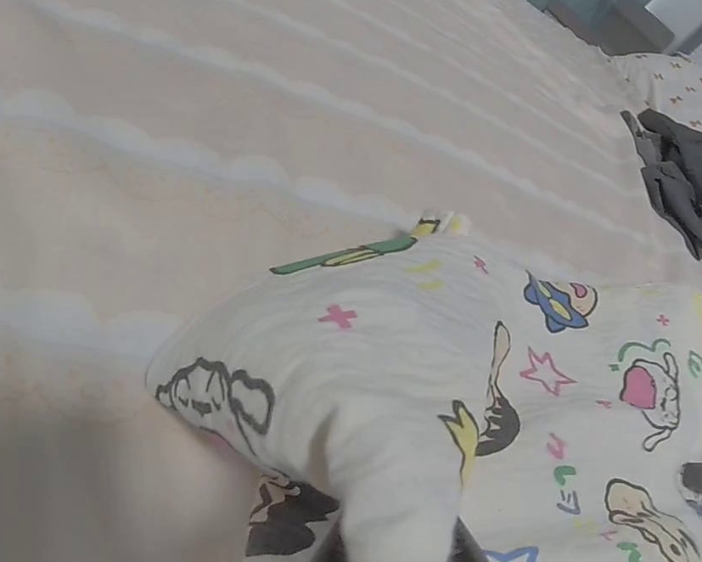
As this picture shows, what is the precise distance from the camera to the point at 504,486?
0.11 meters

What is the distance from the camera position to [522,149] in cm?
33.7

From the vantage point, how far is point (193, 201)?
0.500 feet

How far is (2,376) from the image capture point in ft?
0.31

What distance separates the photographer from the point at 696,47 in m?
1.22

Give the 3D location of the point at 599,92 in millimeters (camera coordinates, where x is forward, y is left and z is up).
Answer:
(731, -477, 369)

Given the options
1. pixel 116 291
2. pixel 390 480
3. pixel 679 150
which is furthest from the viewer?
pixel 679 150

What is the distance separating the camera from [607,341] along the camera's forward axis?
0.17 m

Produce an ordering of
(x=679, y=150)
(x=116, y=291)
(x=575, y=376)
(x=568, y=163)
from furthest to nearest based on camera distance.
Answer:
(x=679, y=150) → (x=568, y=163) → (x=575, y=376) → (x=116, y=291)

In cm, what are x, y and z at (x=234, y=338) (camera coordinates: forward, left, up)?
(9.5, 2.5, -1.2)

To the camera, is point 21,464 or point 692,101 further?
point 692,101

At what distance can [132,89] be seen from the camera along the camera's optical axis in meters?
0.17

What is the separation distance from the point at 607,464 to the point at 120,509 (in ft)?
0.48

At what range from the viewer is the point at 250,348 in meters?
0.09

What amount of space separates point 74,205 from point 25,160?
1.01 inches

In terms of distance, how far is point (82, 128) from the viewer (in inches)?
5.67

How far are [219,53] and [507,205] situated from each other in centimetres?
19.1

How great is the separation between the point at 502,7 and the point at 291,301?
2.852 ft

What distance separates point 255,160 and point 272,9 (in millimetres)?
154

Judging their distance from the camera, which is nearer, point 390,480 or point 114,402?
point 390,480

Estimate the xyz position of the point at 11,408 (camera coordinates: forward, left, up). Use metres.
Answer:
(0.092, 0.083, -0.031)

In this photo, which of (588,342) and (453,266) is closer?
(453,266)

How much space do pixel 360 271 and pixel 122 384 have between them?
0.07m
